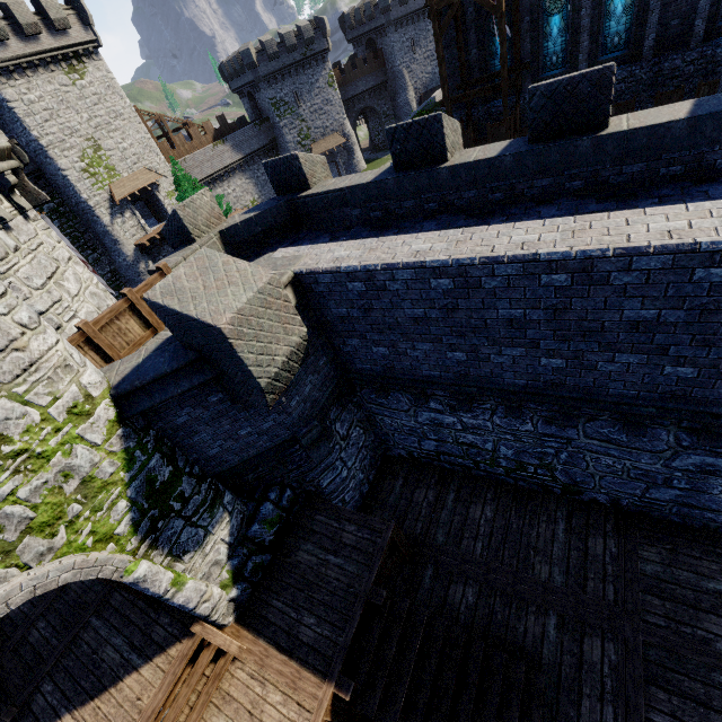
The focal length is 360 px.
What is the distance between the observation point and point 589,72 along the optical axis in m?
6.23

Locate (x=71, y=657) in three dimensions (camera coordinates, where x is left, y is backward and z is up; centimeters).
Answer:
(583, -727, -597)

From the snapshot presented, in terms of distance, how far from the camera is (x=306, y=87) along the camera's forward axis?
45.5 metres

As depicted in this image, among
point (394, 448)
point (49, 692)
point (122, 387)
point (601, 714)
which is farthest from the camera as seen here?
point (394, 448)

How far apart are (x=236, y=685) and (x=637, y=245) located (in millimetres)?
9237

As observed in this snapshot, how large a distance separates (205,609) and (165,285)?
5.96 m

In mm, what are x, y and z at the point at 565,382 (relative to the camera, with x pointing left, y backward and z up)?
(-3264, -5754, -351)

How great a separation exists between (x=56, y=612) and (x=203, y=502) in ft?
19.3

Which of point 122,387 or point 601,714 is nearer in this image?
point 122,387

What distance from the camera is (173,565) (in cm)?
639

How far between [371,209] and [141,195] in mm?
37233

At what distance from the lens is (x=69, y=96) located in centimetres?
3022

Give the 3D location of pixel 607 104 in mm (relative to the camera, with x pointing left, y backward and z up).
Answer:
(-4380, -6414, 4560)

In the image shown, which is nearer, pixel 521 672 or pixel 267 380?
pixel 267 380

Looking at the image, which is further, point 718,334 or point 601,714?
point 601,714

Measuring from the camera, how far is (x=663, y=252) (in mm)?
3916

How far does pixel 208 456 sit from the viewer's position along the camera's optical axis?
678 cm

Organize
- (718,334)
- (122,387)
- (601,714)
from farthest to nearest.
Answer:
(601,714), (122,387), (718,334)

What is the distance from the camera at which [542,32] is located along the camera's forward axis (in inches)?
822

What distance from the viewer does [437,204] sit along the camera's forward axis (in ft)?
28.5

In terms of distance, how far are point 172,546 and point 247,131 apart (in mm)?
51033

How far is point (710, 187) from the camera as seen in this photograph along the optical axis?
610cm

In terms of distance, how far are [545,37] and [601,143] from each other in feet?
70.9
